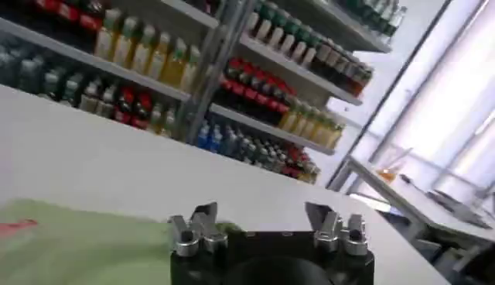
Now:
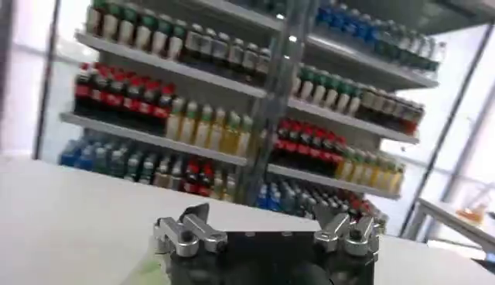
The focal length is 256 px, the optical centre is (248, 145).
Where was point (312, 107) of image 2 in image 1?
[267, 50]
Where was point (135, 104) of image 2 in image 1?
[53, 3]
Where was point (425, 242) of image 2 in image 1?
[347, 194]
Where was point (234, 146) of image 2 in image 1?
[177, 79]
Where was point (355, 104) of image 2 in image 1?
[310, 56]
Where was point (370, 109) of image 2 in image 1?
[323, 63]
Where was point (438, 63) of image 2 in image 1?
[395, 29]
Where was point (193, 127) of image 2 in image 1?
[130, 48]
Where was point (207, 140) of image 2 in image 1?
[146, 66]
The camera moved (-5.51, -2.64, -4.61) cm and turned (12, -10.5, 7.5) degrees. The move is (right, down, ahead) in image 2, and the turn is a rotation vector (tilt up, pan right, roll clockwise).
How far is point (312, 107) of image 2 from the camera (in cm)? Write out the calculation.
Same point in image 1: (267, 50)
Lens distortion: small
With the camera's turn undone = (267, 50) rotated by (-12, 10.5, -7.5) degrees = (304, 101)
Parallax in x = 304 - 312 = -8 px, too small to triangulate
Estimated depth ≈ 134.0 cm
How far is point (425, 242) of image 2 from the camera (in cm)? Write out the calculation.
Same point in image 1: (347, 194)
Lens distortion: small
With the camera's turn undone = (347, 194) rotated by (-12, 10.5, -7.5) degrees = (425, 242)
Parallax in x = 425 - 425 = 0 px, too small to triangulate
Estimated depth ≈ 249.5 cm
